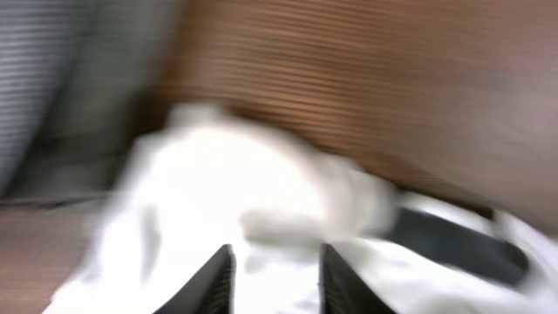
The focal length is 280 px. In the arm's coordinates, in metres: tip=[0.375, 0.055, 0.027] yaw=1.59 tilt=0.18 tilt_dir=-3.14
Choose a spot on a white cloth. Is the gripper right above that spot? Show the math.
White cloth: at (229, 183)
Where the gripper would land: (277, 213)
Error right in the image: about -0.021 m
Error up in the image: about 0.013 m
Image right, in the arm's axes = (cos(yaw), sin(yaw)) = (cos(1.59), sin(1.59)) = (-0.019, 1.000)
Image up, in the arm's axes = (-sin(yaw), cos(yaw)) = (-1.000, -0.019)
Move = error right * image right + error up * image up = -0.021 * (-0.019, 1.000) + 0.013 * (-1.000, -0.019) = (-0.013, -0.021) m
Goal = tip + move = (0.375, 0.055) + (-0.013, -0.021) = (0.362, 0.034) m
Length of the move = sqrt((-0.013)^2 + (-0.021)^2) = 0.025 m
Lined up (within 0.02 m)? 0.025 >= 0.02, so no
